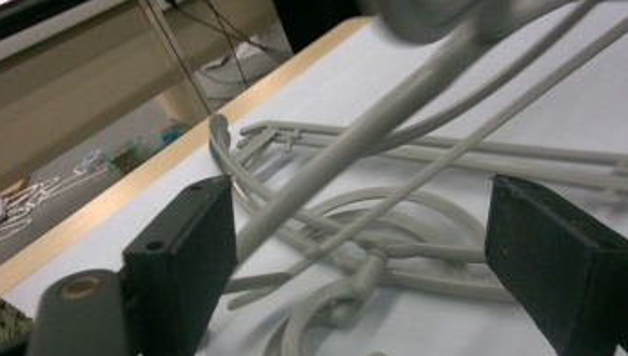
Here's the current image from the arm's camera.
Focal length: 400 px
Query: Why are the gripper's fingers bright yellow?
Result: They aren't yellow; the gripper's fingers are black.
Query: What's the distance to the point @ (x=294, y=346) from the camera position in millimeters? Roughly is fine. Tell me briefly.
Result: Somewhere near 217 millimetres.
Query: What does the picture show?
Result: A dark gripper is positioned over a tangle of grey, curved, rod-like pieces on a white surface with a wood-coloured edge, with cables and clutter in the background.
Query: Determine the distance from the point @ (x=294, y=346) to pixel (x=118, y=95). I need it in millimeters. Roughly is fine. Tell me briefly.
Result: approx 1499 millimetres
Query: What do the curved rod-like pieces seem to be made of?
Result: They seem to be made of plastic.
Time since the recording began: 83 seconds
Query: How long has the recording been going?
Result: 83 seconds
